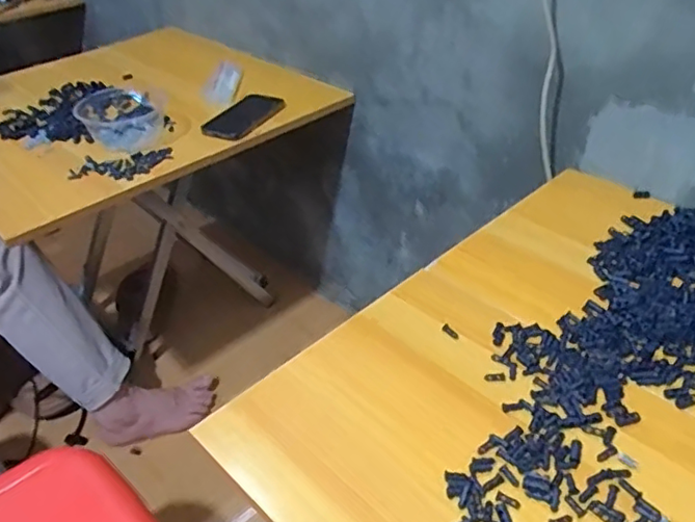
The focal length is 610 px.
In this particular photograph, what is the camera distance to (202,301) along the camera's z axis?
1301 mm

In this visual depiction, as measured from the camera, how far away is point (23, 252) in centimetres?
90.0

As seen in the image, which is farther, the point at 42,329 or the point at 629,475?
the point at 42,329

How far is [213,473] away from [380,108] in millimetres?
694

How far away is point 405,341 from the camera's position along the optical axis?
1.801 ft

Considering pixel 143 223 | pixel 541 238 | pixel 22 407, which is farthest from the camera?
pixel 143 223

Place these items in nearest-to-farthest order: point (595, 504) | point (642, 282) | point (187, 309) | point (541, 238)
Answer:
1. point (595, 504)
2. point (642, 282)
3. point (541, 238)
4. point (187, 309)

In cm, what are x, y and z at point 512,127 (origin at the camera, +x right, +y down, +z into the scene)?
(23.1, -18.7, 86.0)

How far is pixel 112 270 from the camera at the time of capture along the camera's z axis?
1.525 metres

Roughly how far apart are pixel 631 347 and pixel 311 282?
0.885m

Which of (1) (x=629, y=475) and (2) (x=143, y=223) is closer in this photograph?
(1) (x=629, y=475)

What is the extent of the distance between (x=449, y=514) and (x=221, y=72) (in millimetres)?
923

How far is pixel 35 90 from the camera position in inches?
43.84

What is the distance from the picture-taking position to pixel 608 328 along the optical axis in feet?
1.856

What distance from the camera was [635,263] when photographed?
2.091 ft

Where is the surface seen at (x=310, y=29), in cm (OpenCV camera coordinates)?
(-6.8, -41.6, 108.9)

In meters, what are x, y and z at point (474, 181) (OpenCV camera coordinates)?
(0.197, -0.124, 0.952)

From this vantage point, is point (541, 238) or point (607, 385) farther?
point (541, 238)

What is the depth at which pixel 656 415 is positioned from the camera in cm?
49.3

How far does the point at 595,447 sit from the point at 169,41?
1.106 metres

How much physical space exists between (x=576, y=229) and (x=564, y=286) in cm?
10.9

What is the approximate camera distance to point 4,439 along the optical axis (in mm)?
1081

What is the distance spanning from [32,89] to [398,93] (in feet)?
2.280
